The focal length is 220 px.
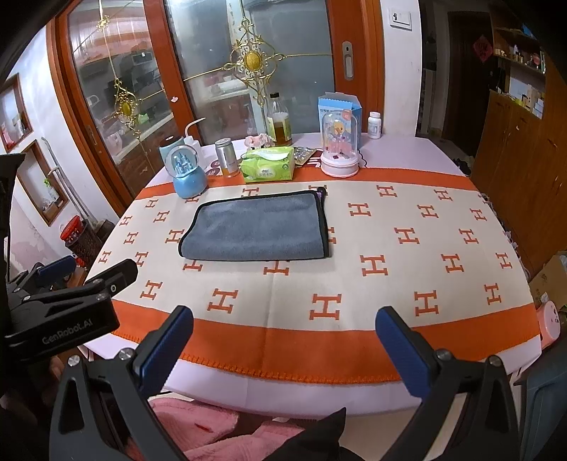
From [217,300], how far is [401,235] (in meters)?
0.377

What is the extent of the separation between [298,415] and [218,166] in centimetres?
73.0

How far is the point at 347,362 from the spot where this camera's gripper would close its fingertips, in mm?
208

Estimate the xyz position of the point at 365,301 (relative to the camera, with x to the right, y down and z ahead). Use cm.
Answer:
(13.0, 9.2, 32.3)

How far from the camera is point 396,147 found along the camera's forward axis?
65.4 centimetres

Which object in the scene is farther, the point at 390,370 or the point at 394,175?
the point at 394,175

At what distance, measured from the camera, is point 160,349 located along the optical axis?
0.078 m

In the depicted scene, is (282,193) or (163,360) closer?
(163,360)

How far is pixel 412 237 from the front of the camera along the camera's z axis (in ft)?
1.286

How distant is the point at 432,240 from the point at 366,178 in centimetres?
24.6

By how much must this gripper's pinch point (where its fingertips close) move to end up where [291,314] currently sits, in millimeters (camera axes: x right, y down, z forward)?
(10, 74, 198)

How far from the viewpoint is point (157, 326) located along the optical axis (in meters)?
0.332

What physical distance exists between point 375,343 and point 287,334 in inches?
5.24

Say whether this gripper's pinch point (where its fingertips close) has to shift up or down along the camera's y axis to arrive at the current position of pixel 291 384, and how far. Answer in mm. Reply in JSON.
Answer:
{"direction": "down", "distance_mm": 159}

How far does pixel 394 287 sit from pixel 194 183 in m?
0.548

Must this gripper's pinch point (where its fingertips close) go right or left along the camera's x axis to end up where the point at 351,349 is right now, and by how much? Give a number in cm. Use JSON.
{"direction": "right", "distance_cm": 9.6}

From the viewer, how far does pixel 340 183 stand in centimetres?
53.0

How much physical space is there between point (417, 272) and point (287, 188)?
14.37 inches

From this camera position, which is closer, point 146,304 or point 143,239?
point 146,304

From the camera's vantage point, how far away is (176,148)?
0.502 m

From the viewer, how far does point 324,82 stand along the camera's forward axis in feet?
2.187

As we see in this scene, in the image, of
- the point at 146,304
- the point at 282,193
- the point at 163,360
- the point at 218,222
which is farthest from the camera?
the point at 282,193

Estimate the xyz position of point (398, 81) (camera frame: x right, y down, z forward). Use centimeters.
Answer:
(43.6, -61.9, 57.1)

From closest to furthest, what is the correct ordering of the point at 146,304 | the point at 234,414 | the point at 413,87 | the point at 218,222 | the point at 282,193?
the point at 234,414 < the point at 146,304 < the point at 218,222 < the point at 282,193 < the point at 413,87

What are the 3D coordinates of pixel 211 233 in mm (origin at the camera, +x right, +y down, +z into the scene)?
(-158, -21, 452)

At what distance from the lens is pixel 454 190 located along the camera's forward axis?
18.56 inches

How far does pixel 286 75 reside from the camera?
2.150 feet
